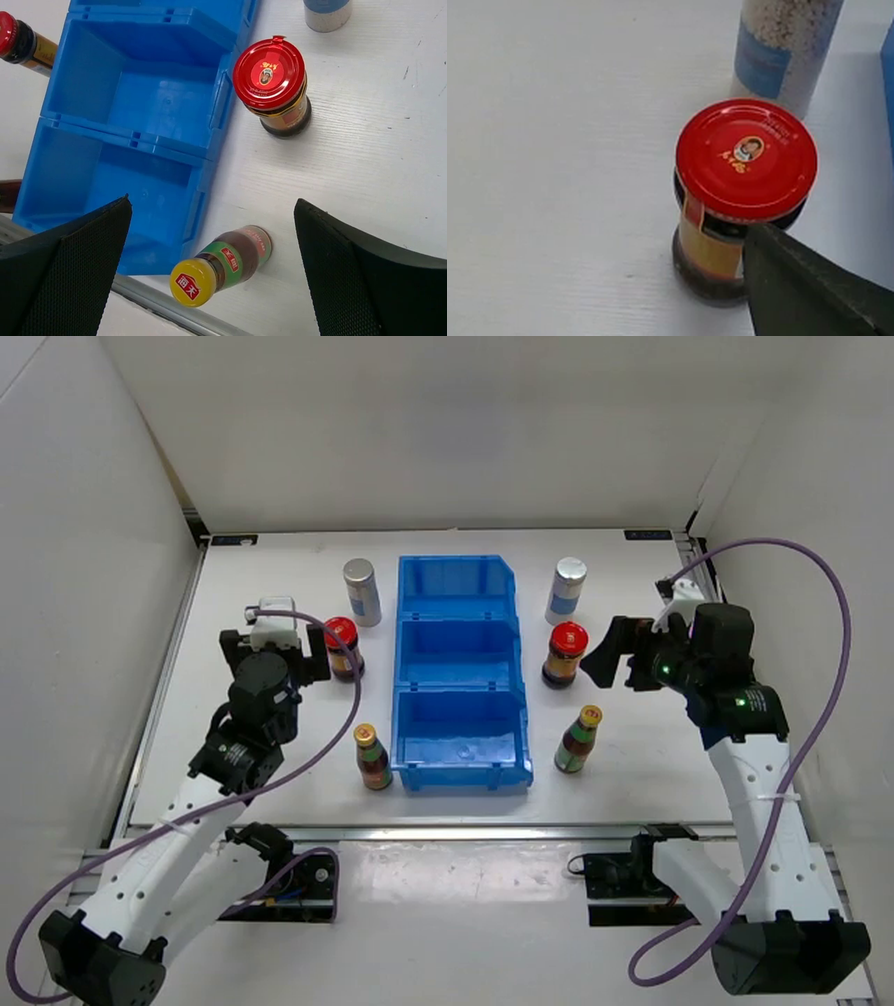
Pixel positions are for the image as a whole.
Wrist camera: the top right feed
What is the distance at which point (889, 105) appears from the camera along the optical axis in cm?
46.6

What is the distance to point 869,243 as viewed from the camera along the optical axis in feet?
1.382

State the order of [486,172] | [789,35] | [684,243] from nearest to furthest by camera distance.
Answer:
[684,243], [789,35], [486,172]

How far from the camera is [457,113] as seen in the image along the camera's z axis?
1.548ft

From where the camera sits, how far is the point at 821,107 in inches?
18.73

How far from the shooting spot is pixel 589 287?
1.320 ft

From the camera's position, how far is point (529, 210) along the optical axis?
429 millimetres

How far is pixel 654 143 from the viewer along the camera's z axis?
459mm

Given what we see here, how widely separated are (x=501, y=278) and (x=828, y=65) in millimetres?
296

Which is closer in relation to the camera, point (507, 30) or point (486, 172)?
point (486, 172)

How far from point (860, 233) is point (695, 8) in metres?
0.229

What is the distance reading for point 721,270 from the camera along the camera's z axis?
350 millimetres

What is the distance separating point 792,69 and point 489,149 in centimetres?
22.5

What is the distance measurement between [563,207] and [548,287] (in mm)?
59

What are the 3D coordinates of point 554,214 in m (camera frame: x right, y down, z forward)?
(-0.082, 0.033, 0.429)

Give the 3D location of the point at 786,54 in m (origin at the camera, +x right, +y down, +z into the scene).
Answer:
(0.070, -0.070, 0.392)

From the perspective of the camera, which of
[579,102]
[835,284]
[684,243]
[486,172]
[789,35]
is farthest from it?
[579,102]

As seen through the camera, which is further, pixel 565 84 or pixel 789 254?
pixel 565 84

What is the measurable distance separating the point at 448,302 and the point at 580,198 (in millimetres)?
115

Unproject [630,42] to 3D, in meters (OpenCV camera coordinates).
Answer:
(-0.033, -0.103, 0.507)

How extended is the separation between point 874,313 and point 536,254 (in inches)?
13.57

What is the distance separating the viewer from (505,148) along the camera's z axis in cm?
45.6

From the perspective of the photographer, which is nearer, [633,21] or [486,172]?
[486,172]
